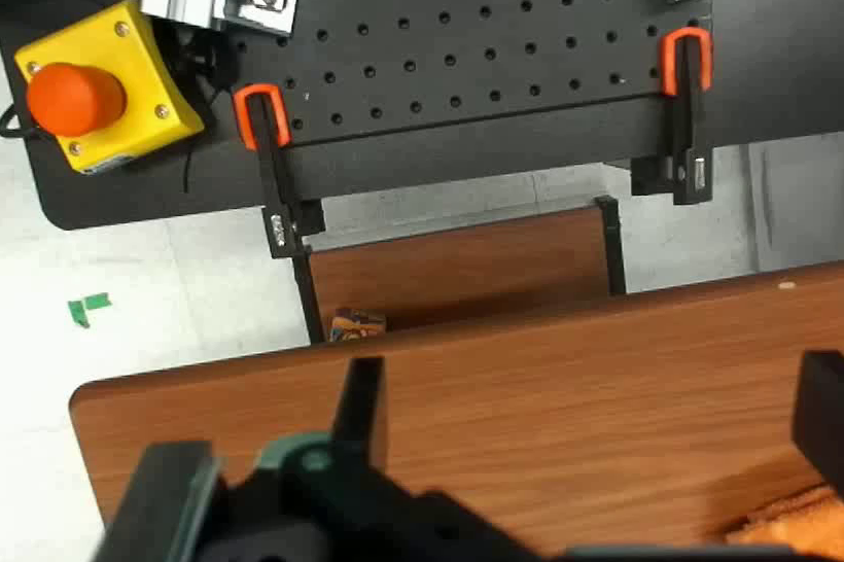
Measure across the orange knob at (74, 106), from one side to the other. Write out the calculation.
Real span ≈ 4.0 cm
Opposite edges: (70, 137), (80, 66)
Apparent span = sqrt((80 - 70)^2 + (137 - 66)^2) = 72 px
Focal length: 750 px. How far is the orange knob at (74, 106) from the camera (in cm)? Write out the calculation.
Depth = focal length * real span / apparent span = 750 * 4.0 / 72 = 41.7 cm
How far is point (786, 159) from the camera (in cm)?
101.1
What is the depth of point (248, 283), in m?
1.284
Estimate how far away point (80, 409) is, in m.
0.526
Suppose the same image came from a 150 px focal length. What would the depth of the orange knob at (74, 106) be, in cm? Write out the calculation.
Depth = focal length * real span / apparent span = 150 * 4.0 / 72 = 8.3 cm
